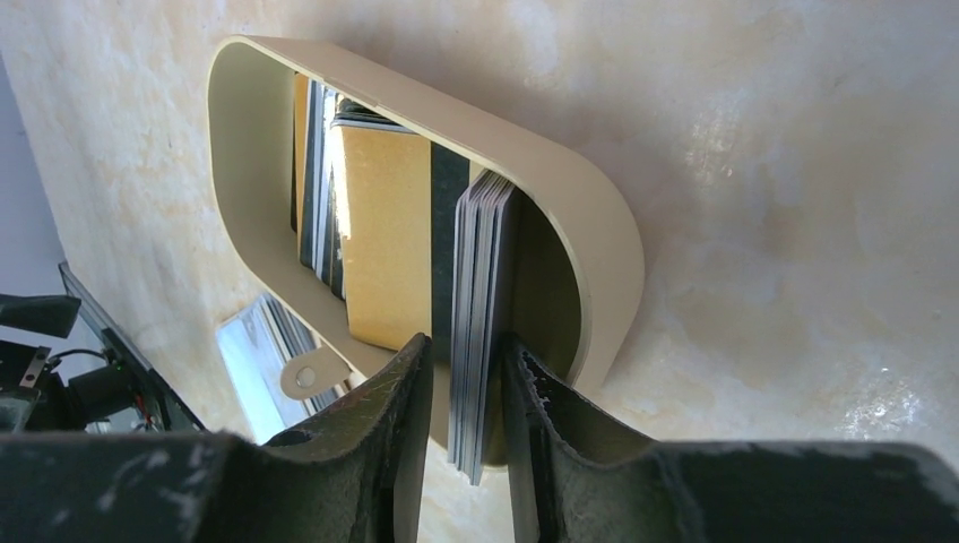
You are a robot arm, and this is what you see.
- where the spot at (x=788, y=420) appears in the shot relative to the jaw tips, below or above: below
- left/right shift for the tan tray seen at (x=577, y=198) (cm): right: 2.9
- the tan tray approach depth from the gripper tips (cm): 1.5
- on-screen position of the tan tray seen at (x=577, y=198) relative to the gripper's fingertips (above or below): above
